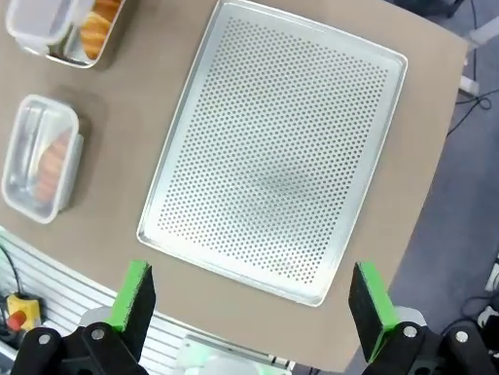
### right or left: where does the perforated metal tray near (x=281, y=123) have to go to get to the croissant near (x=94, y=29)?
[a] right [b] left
[b] left

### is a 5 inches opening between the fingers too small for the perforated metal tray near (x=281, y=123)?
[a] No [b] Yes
[b] Yes

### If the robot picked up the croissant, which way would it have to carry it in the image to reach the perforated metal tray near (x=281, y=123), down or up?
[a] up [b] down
[b] down

